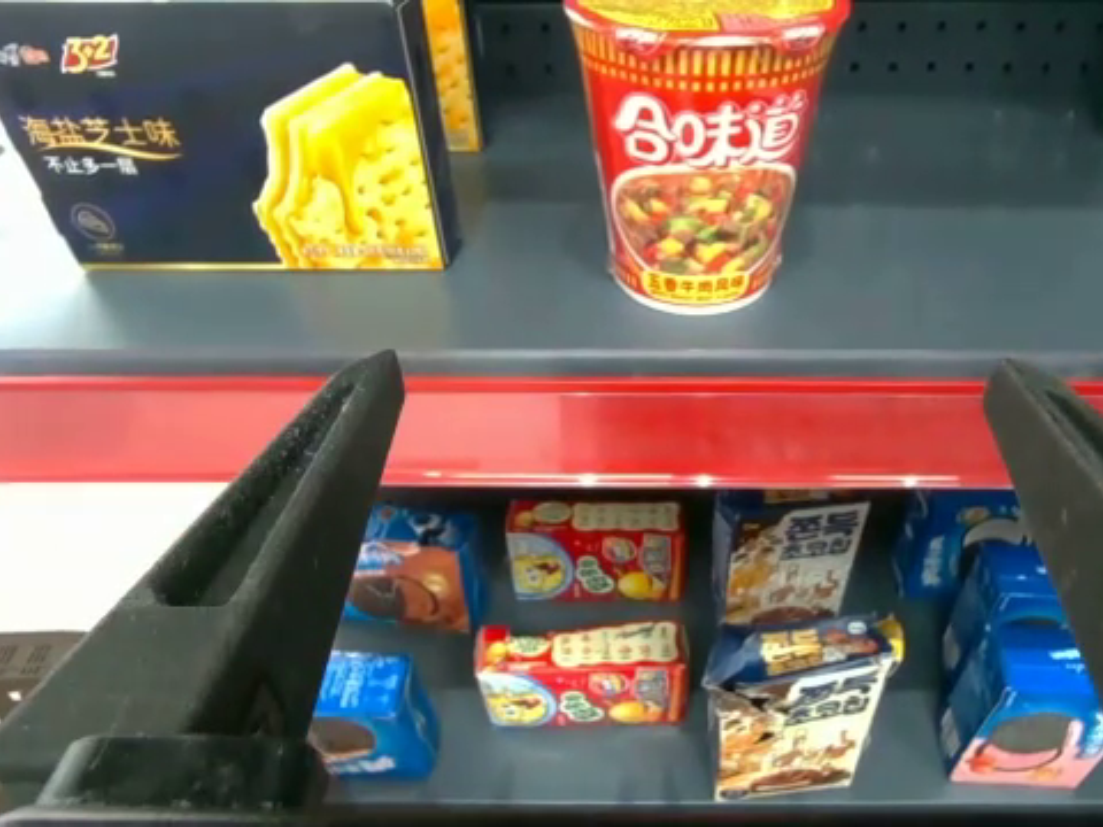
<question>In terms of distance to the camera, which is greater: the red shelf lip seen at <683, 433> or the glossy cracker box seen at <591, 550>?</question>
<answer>The glossy cracker box</answer>
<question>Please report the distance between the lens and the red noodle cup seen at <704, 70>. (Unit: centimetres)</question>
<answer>Approx. 22.6 cm</answer>
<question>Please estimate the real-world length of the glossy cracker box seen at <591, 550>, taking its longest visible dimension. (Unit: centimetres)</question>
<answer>Approx. 14.8 cm</answer>
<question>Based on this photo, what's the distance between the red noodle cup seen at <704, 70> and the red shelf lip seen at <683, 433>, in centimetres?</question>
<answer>Approx. 11.9 cm</answer>
